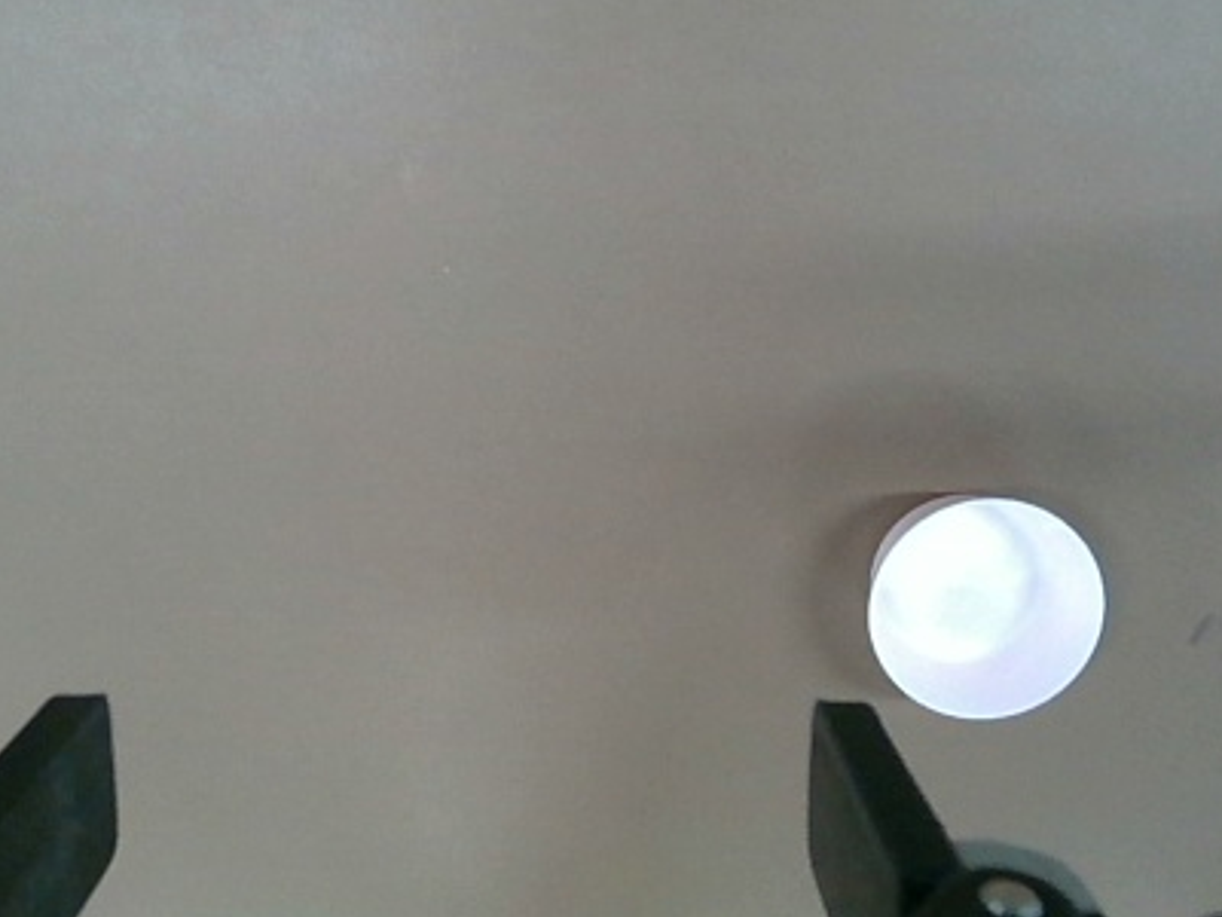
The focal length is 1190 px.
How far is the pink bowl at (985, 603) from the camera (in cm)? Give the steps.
Actual size ≈ 12.4 cm
Edges: (869, 608), (1104, 608)
Size in pixels = 1104 − 869 = 235 px
Depth = focal length × actual size ÷ size in pixels = 1190 × 12.4 ÷ 235 = 62.8 cm
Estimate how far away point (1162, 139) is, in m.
0.598
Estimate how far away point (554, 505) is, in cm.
64.4
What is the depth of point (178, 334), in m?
0.637
